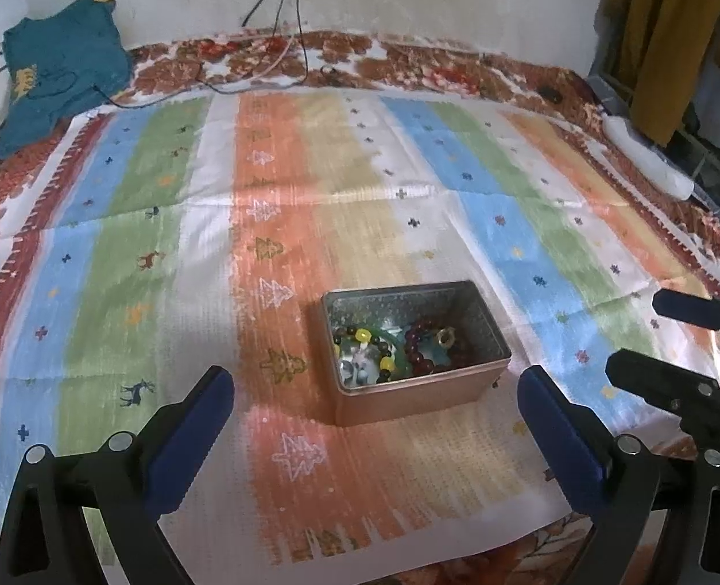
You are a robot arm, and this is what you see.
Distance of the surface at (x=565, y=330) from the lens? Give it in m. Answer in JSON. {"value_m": 0.372}
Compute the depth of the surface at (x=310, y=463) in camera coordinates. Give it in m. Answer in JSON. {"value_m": 0.248}
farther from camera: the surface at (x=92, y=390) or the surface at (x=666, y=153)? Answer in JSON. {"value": "surface at (x=666, y=153)"}
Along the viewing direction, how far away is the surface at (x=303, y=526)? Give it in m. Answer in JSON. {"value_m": 0.205}
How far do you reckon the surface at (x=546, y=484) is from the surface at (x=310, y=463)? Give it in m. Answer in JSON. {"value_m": 0.194}
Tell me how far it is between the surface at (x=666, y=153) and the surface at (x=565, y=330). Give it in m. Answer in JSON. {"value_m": 1.009}
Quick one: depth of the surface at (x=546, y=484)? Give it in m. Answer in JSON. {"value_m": 0.231}
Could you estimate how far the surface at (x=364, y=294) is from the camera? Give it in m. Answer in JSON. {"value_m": 0.297}
